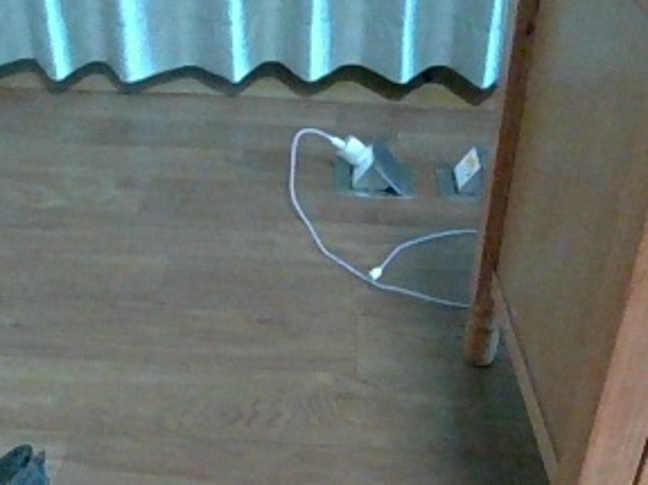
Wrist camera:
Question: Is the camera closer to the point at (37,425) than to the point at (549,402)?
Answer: Nope.

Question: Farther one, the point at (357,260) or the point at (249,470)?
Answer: point at (357,260)

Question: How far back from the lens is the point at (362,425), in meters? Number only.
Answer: 0.922

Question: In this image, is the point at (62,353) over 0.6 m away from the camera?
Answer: Yep.

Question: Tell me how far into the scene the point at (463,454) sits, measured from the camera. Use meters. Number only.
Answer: 0.887

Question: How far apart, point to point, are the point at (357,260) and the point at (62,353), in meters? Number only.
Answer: 0.405

